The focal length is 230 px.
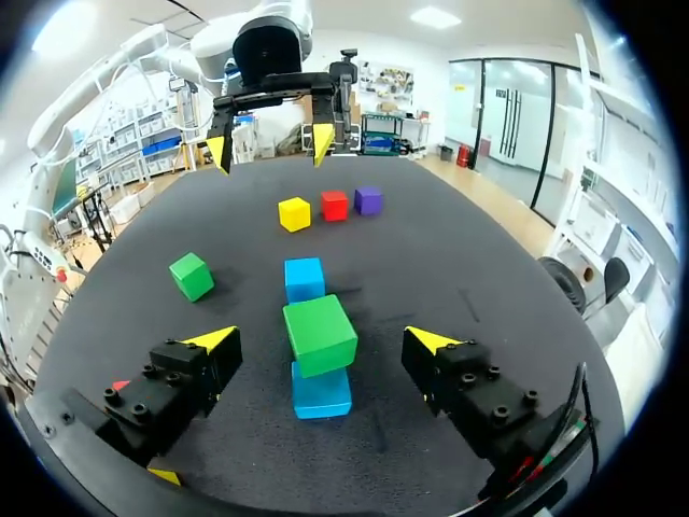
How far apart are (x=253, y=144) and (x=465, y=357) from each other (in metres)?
3.953

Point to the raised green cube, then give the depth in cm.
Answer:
[320,335], 10.0 cm

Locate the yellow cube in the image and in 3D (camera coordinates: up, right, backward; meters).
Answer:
(293, 213), at (0.046, -0.046, -0.275)

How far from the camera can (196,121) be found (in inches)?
125.50

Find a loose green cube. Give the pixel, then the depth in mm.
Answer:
(191, 276), 177 mm

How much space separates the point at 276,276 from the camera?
0.216 metres

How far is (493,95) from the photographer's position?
8.196 feet

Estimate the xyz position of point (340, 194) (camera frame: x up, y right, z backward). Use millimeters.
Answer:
(78, 14, -307)

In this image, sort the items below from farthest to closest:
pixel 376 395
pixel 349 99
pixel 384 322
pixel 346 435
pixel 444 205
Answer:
pixel 349 99 → pixel 444 205 → pixel 384 322 → pixel 376 395 → pixel 346 435

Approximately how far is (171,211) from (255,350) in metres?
0.339

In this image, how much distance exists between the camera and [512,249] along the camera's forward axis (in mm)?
252

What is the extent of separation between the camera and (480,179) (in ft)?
10.345

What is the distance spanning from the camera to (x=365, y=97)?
3500 mm

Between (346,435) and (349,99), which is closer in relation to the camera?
(346,435)

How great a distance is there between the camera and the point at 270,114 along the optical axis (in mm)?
3378

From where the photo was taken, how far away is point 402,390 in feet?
0.413

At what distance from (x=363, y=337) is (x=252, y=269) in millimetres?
130

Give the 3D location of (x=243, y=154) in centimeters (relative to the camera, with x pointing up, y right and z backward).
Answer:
(136.5, -122.1, -283.8)

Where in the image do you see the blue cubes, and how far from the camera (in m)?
(304, 278), 0.175 m

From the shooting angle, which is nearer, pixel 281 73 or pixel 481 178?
pixel 281 73

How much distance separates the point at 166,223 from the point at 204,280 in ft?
0.682
